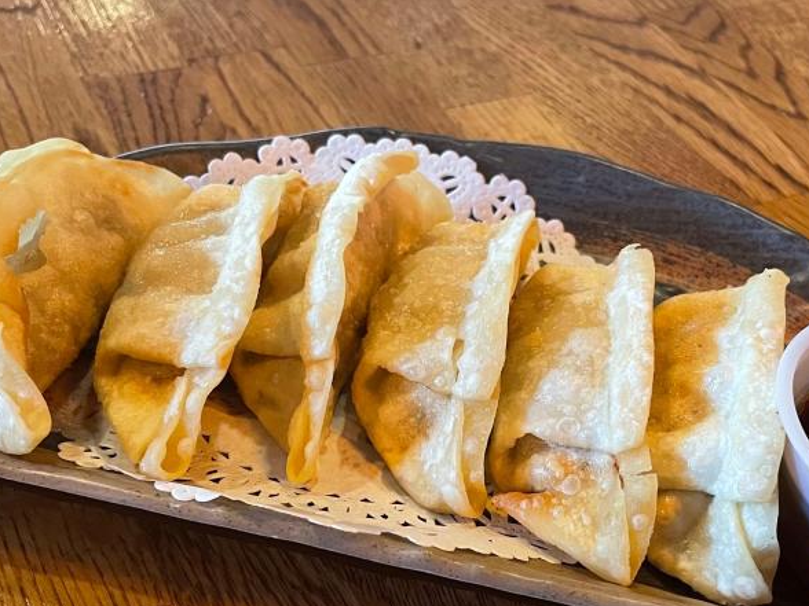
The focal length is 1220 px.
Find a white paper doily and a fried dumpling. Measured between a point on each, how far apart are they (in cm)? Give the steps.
White paper doily: pixel (344, 448), depth ≈ 29.8 cm
Fried dumpling: pixel (579, 412), depth ≈ 27.4 cm
Offset in the image plane ≈ 5.4 cm
Depth offset = 29.8 − 27.4 = 2.4 cm
Straight-line distance = √(offset in the image plane² + depth offset²) = √(5.4² + 2.4²) = 5.9 cm
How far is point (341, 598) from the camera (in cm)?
28.0
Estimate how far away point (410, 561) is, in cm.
25.8
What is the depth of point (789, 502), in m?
0.272
